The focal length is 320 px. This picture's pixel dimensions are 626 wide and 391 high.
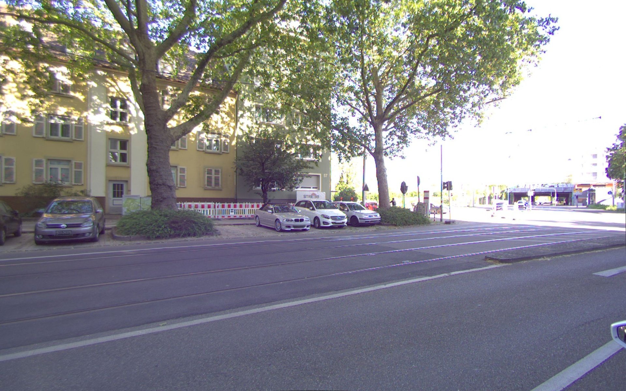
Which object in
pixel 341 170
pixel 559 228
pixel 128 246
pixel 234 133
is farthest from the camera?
pixel 341 170

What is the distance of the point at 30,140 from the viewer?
67.9ft

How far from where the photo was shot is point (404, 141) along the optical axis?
24.3 meters

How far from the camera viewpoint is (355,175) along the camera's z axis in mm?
67055

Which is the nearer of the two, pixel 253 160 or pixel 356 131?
pixel 356 131

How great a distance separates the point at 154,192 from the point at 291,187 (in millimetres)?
17270

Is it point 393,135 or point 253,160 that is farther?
point 393,135

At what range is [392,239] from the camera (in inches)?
442

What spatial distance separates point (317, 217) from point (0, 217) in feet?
41.5

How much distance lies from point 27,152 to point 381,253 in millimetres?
24061

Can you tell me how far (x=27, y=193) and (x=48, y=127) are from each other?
532 centimetres

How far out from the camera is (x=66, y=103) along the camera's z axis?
21.7 m

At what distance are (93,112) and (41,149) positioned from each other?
387 centimetres

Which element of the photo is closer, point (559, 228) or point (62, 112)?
point (559, 228)

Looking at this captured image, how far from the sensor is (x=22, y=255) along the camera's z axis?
7.80m

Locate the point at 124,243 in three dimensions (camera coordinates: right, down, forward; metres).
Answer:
(-6.30, 1.45, 10.60)

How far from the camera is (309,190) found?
30.7 m

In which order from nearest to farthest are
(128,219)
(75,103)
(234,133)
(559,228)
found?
(128,219), (559,228), (75,103), (234,133)

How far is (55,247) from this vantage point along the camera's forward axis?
9887 mm

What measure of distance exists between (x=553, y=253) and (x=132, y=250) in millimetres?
11234

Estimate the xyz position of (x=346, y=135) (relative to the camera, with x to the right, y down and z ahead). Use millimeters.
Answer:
(2123, -4162, 22182)

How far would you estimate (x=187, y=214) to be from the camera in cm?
1396

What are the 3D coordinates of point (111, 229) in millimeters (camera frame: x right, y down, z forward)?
(-8236, 1235, 12969)
